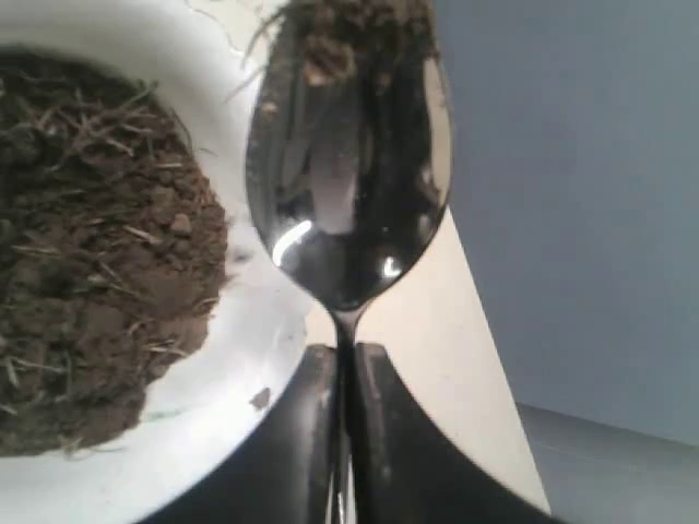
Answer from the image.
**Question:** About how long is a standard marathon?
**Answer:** About 42 kilometres (26 miles)

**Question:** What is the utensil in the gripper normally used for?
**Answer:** Eating, scooping or stirring food

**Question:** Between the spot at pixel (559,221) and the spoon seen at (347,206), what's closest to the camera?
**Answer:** spoon seen at (347,206)

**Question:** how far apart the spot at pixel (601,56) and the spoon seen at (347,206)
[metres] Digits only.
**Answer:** 0.494

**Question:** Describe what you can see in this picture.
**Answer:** A dark gripper at the bottom holds a shiny metal spoon with some brown, crumbly material at its tip. To the left is a white, rounded container with brown, soil-like material and dry, straw-like bits in it. On the right, the background is a plain grey-blue area.

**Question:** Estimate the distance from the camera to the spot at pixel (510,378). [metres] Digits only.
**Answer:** 0.932

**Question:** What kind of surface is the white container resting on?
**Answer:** It appears to be on a plain, pale, cream-coloured surface.

